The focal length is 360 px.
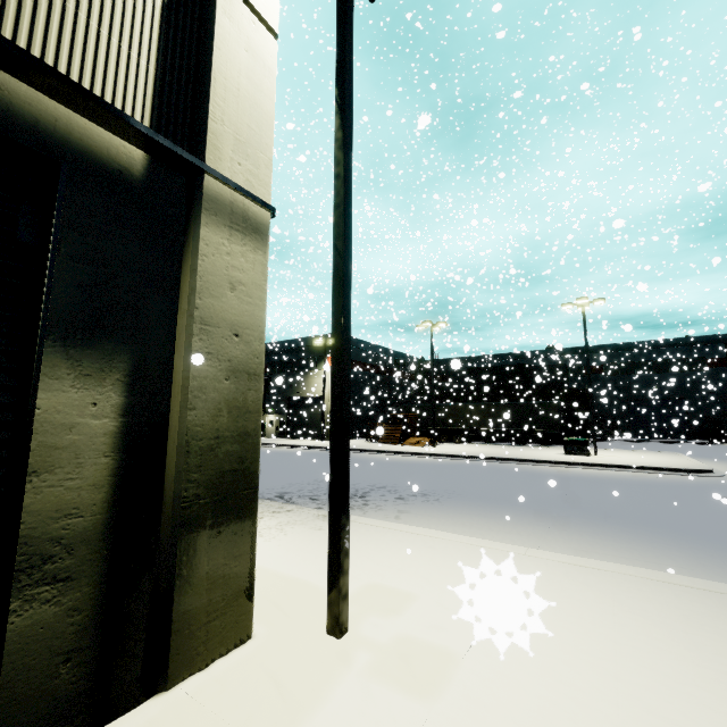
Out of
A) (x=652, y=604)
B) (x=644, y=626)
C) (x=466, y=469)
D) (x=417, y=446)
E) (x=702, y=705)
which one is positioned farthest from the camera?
(x=417, y=446)

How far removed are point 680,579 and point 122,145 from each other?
868 cm

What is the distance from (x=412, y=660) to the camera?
351cm

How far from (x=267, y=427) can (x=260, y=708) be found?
40235 millimetres

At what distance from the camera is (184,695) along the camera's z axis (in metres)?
3.06

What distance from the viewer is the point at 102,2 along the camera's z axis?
3.29 meters

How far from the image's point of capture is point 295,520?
8227mm

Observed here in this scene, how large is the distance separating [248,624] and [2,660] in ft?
6.48

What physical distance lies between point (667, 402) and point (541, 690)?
158ft

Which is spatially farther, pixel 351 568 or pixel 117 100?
pixel 351 568

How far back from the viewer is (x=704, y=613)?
4371 millimetres

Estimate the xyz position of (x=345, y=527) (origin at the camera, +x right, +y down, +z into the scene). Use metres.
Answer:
(-0.20, 1.84, 4.07)

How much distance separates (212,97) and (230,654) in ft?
19.0

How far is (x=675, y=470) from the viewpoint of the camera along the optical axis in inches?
671

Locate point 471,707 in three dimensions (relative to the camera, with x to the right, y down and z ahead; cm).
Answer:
(89, 280, 297)

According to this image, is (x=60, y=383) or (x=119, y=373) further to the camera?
(x=119, y=373)

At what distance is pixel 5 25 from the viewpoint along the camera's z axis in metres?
2.71

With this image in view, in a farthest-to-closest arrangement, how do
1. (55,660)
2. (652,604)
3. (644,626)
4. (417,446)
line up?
(417,446) > (652,604) > (644,626) > (55,660)

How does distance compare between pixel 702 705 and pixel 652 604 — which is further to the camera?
pixel 652 604

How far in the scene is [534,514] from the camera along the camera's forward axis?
32.5 ft

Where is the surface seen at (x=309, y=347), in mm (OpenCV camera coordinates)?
(-5854, -1787, 39438)

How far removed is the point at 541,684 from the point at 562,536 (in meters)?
5.66

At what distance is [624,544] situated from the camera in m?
7.54
